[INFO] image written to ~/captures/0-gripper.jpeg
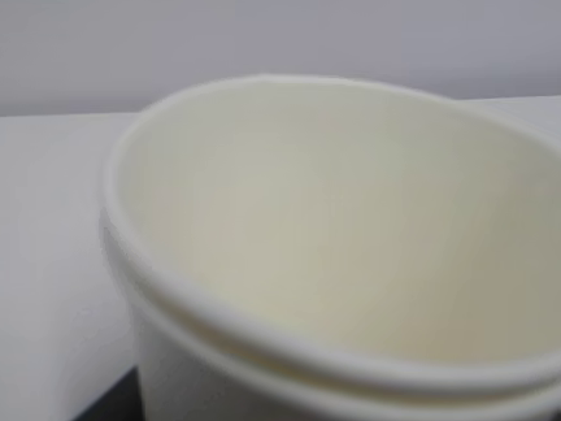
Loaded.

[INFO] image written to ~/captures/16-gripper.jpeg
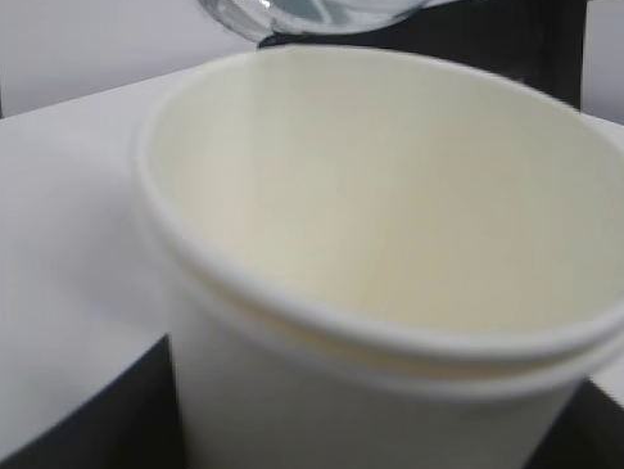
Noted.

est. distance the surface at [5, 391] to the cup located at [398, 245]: 159 millimetres
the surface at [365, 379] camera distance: 62 millimetres
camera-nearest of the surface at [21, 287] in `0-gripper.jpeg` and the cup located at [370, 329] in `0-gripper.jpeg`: the cup located at [370, 329] in `0-gripper.jpeg`
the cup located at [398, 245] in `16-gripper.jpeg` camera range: 129 millimetres
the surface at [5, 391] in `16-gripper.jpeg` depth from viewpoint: 222 millimetres
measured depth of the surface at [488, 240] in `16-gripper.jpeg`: 117 millimetres
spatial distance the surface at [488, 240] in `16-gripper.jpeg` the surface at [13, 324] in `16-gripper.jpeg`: 200 millimetres
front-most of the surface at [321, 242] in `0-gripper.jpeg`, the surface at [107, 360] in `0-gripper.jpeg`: the surface at [321, 242] in `0-gripper.jpeg`
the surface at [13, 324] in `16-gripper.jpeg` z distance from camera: 250 millimetres
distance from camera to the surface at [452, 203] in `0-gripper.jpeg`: 117 millimetres
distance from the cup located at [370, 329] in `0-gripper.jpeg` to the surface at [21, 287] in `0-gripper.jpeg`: 105 millimetres
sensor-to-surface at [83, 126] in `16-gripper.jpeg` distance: 420 millimetres
